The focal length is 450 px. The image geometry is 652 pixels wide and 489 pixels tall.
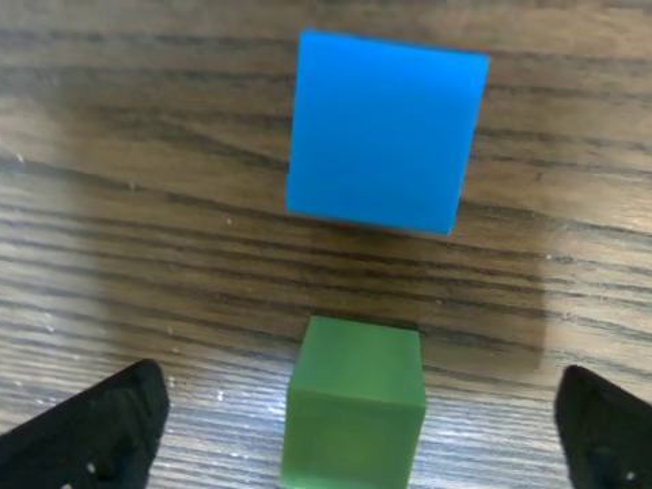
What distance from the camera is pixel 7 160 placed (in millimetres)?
101

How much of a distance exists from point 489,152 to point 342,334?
1.96 inches

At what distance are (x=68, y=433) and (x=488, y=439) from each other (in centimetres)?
9.3

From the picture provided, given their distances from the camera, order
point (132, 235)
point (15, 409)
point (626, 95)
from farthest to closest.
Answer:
point (15, 409), point (132, 235), point (626, 95)

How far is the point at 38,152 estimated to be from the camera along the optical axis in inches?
3.91

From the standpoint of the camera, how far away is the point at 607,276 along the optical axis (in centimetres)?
9.3

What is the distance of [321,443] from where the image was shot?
85mm

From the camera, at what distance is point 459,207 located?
0.303 feet

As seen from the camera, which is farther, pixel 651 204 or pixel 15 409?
pixel 15 409

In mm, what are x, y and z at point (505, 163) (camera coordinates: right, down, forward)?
(37, -17, 89)

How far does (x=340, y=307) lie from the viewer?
0.103m

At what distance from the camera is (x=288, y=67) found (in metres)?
0.087

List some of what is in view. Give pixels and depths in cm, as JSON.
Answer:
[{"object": "blue cube", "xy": [387, 129], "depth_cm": 6.4}, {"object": "green cube", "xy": [353, 406], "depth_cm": 8.2}]

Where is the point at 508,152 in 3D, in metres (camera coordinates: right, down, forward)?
(0.037, -0.019, 0.088)

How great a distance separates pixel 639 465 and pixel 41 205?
12.6 centimetres

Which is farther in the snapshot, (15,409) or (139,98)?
(15,409)

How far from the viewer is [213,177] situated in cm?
9.7

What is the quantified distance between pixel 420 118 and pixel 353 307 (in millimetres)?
52
